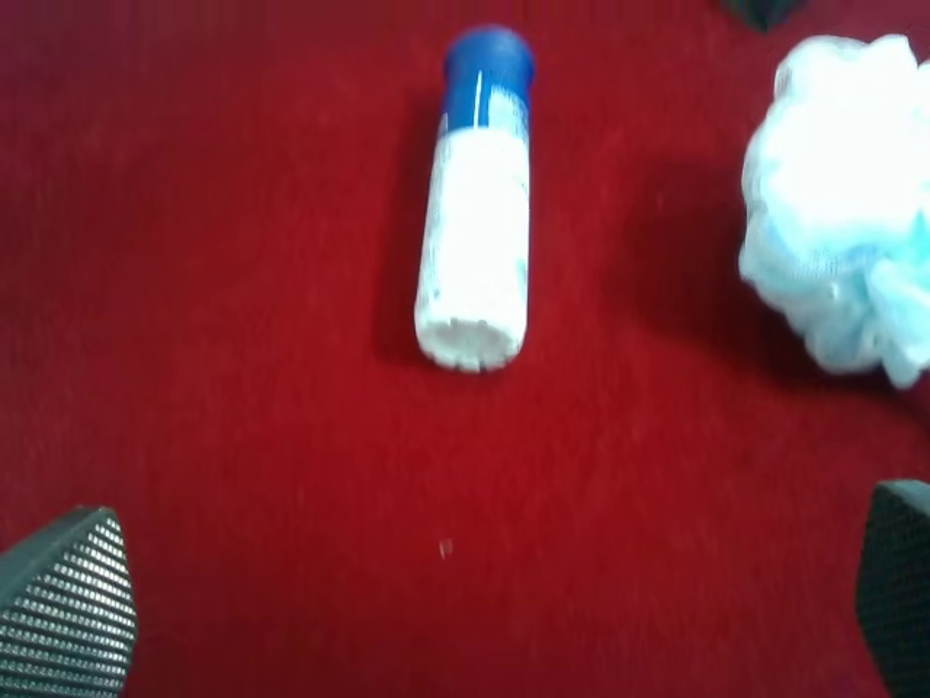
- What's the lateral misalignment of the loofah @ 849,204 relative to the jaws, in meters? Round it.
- 0.15 m to the right.
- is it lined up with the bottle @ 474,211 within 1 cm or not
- no
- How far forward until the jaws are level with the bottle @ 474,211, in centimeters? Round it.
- 29 cm.
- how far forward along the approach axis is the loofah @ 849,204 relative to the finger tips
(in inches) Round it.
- Roughly 10 in ahead of the tips.
